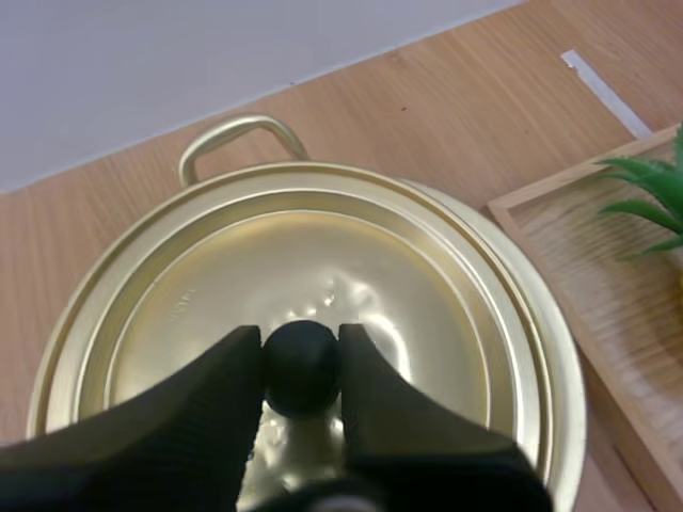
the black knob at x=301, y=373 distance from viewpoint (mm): 117
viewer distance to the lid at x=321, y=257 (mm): 163
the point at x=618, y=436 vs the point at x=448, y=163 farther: point at x=448, y=163
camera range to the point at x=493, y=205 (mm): 222
